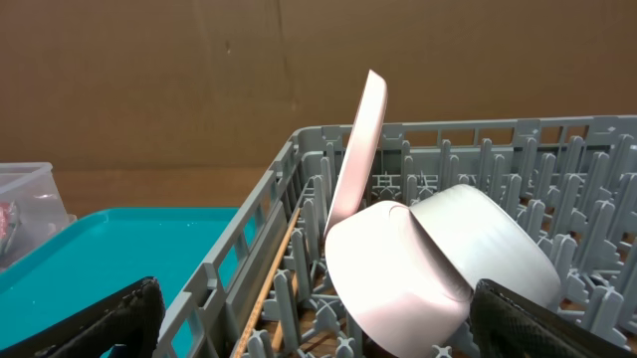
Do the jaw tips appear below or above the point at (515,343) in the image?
Above
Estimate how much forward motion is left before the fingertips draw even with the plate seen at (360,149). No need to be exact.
0.18 metres
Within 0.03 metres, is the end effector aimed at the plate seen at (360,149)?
Nope
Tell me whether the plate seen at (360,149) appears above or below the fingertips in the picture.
Above
